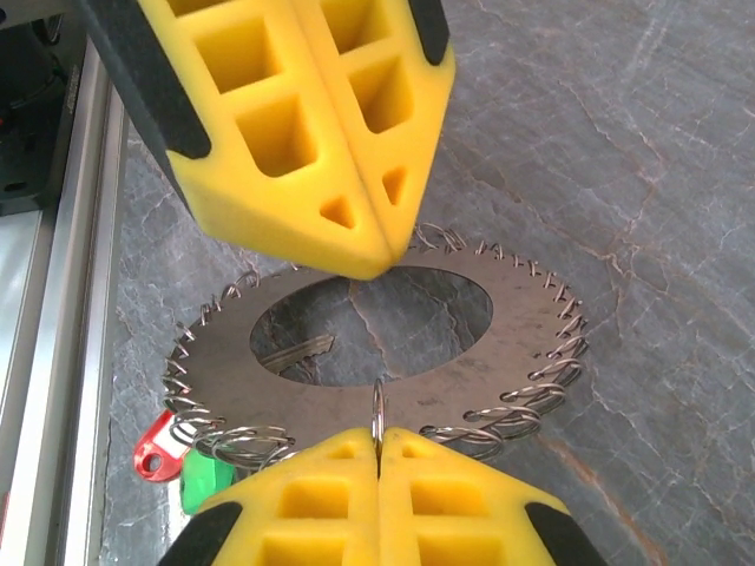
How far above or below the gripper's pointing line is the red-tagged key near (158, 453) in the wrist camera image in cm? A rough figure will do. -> Down 7 cm.
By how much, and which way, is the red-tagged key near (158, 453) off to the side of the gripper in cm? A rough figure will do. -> Left 9 cm.
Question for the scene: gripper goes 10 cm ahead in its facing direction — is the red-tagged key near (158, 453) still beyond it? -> No.
